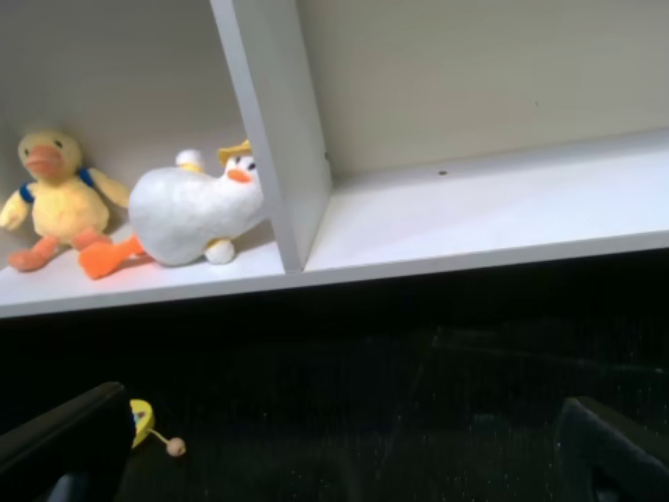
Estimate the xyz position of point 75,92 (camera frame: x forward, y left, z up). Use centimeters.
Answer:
(46.4, 25.8, 15.8)

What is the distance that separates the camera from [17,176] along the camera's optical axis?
47.9 cm

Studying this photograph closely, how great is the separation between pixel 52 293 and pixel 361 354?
254 mm

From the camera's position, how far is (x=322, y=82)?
452mm

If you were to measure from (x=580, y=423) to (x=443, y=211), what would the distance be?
28.8 cm

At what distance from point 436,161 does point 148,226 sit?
0.293 meters

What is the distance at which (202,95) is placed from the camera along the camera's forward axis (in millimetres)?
456

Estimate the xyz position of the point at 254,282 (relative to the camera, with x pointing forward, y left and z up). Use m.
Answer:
(0.331, 0.057, -0.023)

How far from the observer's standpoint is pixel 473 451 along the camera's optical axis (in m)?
0.268

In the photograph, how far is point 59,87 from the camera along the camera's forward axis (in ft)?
1.516

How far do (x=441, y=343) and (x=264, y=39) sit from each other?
25.5cm

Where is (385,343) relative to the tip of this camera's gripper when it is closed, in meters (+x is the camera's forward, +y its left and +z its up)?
(0.272, -0.038, -0.044)

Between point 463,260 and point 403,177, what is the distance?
0.580 feet

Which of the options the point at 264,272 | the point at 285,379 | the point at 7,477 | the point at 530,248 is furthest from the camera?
the point at 285,379

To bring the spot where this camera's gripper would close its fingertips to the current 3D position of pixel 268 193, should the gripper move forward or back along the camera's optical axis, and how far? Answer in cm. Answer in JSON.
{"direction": "forward", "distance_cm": 19.8}

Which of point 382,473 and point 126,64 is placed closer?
point 382,473

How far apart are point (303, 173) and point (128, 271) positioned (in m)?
0.165

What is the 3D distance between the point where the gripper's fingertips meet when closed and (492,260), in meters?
0.223

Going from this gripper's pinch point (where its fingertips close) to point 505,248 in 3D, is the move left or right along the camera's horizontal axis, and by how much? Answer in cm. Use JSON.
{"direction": "right", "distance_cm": 10.8}

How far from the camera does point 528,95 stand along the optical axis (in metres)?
0.444

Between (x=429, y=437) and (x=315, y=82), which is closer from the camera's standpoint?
(x=429, y=437)

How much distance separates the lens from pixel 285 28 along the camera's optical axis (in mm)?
362

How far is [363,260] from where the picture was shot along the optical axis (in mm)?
319

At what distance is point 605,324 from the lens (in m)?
0.337

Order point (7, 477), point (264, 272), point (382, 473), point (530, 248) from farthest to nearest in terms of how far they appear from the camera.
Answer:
point (264, 272) → point (530, 248) → point (382, 473) → point (7, 477)

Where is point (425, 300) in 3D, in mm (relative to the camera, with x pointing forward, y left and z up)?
(411, -83, -45)

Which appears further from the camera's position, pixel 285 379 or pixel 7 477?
pixel 285 379
